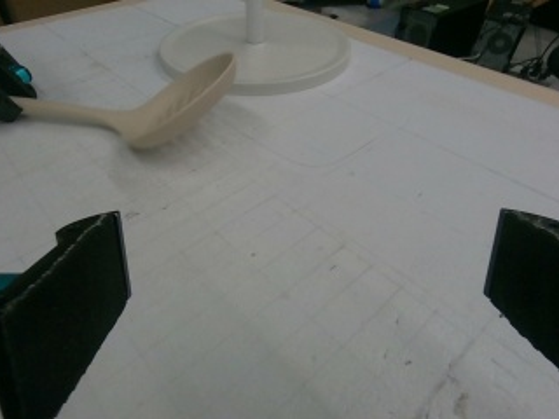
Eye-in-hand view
Q1. Which one's nearer, the spot at (x=205, y=140) or the spot at (x=37, y=257)?
A. the spot at (x=37, y=257)
B. the spot at (x=205, y=140)
A1. A. the spot at (x=37, y=257)

Q2. From this vantage point, how far off is the spot at (x=479, y=154)?
A. 29.0 cm
B. 13.3 cm
A2. A. 29.0 cm

Q3. Find the real distance, not the image one, between the spot at (x=37, y=257) and the spot at (x=479, y=154).
A. 53.6 cm
B. 17.5 cm
C. 10.0 cm
D. 30.6 cm
A3. D. 30.6 cm

Q4. What's the camera depth reading for the spot at (x=282, y=315)?
A. 8.6 cm
B. 12.7 cm
C. 18.8 cm
A4. C. 18.8 cm

Q5. Please estimate how far the spot at (x=282, y=315) lies from the spot at (x=189, y=280).
A. 21.3 cm
B. 5.3 cm
C. 10.6 cm
D. 42.8 cm
A5. B. 5.3 cm

